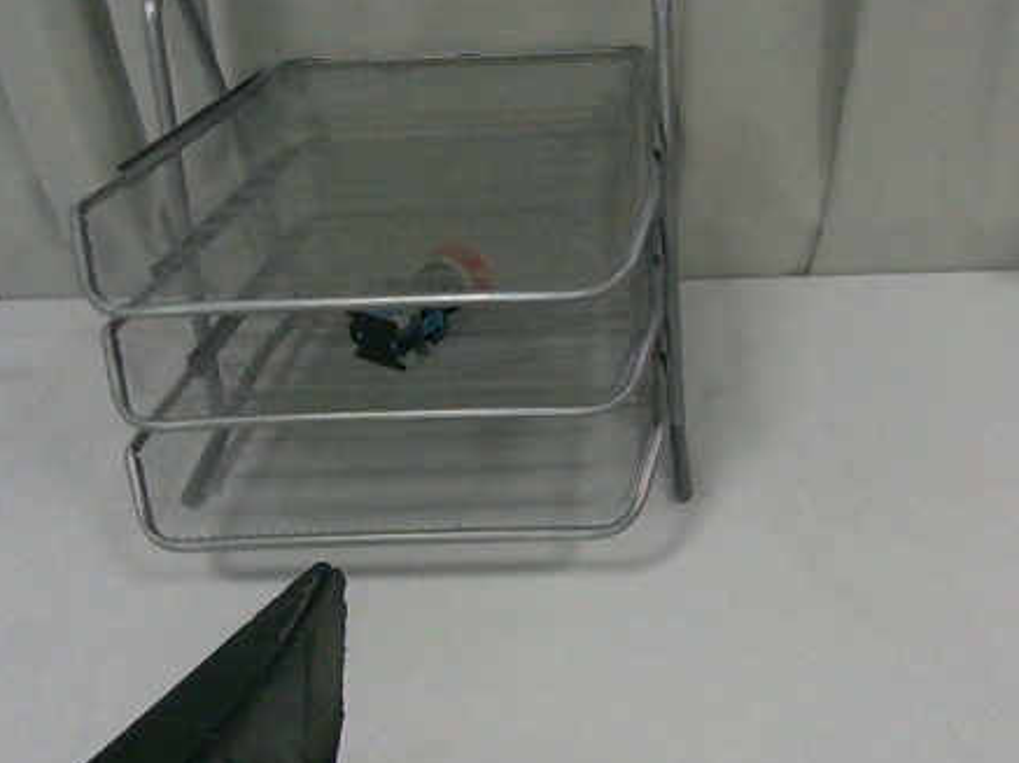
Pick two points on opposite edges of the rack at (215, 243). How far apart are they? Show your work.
Physical span ≈ 27.4 cm
Edge pixels: (81, 268), (675, 246)
Span in the image = √((675 - 81)² + (268 - 246)²) = 594 px
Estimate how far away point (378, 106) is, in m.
0.653
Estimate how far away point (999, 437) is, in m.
0.550
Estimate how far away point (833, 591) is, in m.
0.450
